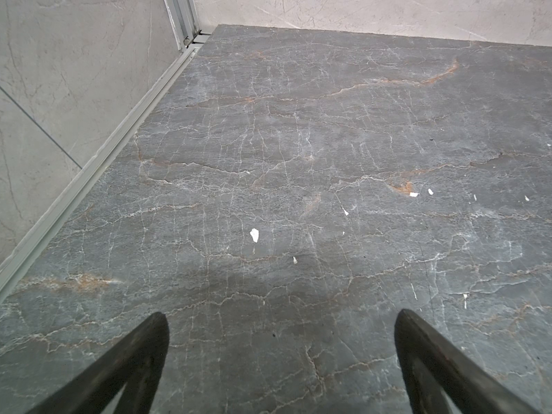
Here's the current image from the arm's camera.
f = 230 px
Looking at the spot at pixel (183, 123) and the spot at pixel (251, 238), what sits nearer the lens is the spot at pixel (251, 238).
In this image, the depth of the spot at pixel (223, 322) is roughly 14.5 centimetres.
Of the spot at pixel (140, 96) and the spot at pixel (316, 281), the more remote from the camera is the spot at pixel (140, 96).
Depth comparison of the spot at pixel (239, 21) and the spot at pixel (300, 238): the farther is the spot at pixel (239, 21).
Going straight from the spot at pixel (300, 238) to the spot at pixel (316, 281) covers 3.0 centimetres.
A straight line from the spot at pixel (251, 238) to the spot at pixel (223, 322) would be 5.3 centimetres long.
